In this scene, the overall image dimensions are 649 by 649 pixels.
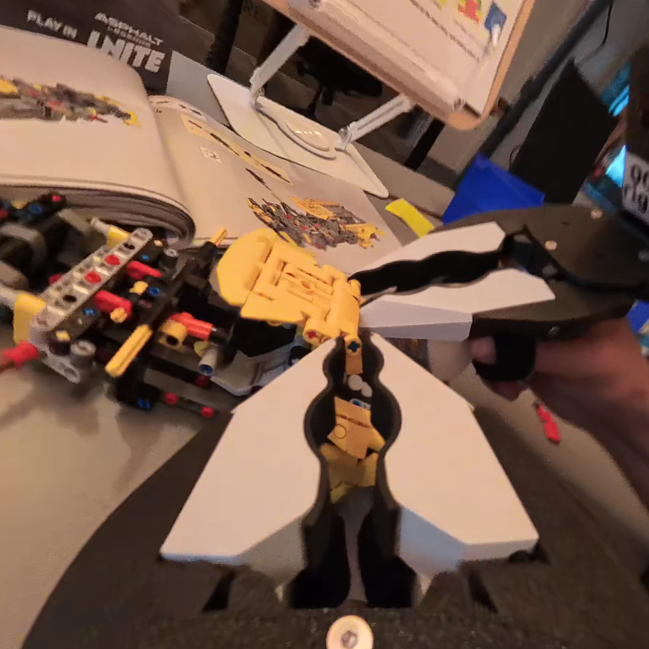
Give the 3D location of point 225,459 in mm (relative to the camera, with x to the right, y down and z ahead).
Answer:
(-20, 29, 80)

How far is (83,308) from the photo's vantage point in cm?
16.2

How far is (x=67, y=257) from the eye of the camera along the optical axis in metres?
0.192

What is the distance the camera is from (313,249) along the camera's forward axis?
348 mm

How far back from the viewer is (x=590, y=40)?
176.04 inches

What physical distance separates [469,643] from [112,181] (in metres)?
0.258

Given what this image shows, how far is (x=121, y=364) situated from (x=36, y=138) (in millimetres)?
169

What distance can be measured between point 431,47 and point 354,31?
10.6 cm

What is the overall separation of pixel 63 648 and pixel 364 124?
60.1 cm

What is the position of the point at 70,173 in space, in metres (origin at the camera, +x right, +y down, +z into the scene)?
(-0.129, -0.074, 0.226)

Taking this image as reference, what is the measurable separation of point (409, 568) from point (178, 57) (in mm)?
593

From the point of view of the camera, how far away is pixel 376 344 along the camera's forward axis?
0.406 feet

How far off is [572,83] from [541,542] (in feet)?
5.146

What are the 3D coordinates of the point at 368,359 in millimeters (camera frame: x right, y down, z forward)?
(16, 13, 127)

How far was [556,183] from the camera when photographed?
140.4 cm

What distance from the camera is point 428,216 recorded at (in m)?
0.608

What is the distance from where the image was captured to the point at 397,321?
0.590 feet

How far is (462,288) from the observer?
182 mm
